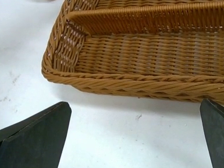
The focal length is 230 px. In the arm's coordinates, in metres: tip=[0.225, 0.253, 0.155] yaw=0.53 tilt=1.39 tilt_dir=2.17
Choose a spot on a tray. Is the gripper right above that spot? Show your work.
Tray: pixel (188, 50)
Where the gripper would land: (182, 146)
Offset right in the picture ≈ 0.022 m
Offset up in the picture ≈ 0.117 m
Picture right, in the arm's axes = (cos(yaw), sin(yaw)) = (cos(0.53), sin(0.53)) = (0.863, 0.506)
Picture up, in the arm's axes = (-sin(yaw), cos(yaw)) = (-0.506, 0.863)
Move = offset right · picture right + offset up · picture up = 0.022 · (0.863, 0.506) + 0.117 · (-0.506, 0.863) = (-0.040, 0.112) m
Goal = tip + move = (0.225, 0.253) + (-0.040, 0.112) = (0.185, 0.365) m
Length of the move = √((-0.040)² + 0.112²) = 0.119 m
Lined up (within 0.02 m)? 0.119 ≥ 0.02, so no
